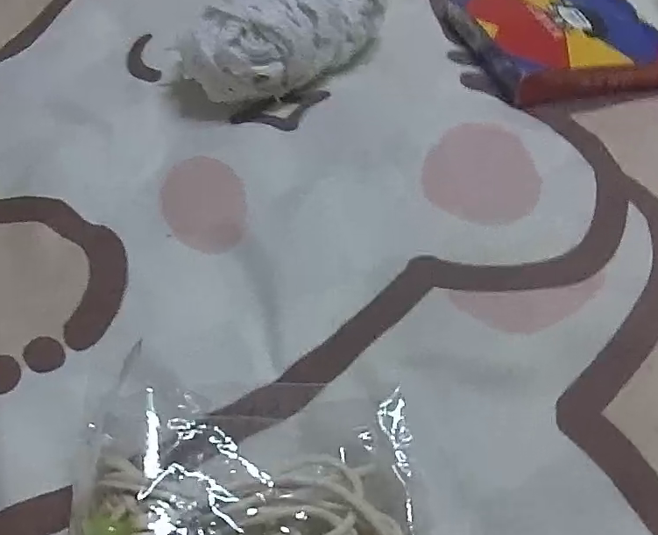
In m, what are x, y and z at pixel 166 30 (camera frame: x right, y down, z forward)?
(-0.067, -0.109, 0.274)

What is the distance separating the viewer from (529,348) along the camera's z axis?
18.0cm

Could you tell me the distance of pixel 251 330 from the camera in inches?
7.32

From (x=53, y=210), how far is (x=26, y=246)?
0.056 ft

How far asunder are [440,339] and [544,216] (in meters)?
0.064

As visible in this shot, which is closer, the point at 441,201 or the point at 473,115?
the point at 441,201

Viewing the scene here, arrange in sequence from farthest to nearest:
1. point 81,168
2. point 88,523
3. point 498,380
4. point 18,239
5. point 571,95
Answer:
point 571,95, point 81,168, point 18,239, point 498,380, point 88,523

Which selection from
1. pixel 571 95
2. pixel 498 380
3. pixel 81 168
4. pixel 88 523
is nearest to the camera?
pixel 88 523

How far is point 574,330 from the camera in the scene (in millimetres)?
184

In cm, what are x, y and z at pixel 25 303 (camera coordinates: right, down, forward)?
(-9.3, 0.8, 18.8)

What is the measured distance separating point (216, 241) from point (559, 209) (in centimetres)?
11.4

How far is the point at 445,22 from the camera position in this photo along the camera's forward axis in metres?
0.274

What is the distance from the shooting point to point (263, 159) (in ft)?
0.751

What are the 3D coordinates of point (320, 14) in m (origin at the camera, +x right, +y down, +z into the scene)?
(-0.001, -0.095, 0.231)

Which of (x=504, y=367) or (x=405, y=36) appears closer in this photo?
(x=504, y=367)

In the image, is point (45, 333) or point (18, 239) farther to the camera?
point (18, 239)

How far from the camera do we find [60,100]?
250mm

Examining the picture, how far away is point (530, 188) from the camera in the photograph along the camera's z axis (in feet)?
0.721

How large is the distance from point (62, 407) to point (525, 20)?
0.230 m

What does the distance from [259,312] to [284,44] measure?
0.101m

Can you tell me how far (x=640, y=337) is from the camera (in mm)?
185

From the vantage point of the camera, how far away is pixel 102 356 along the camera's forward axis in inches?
7.00

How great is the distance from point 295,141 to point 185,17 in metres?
0.097
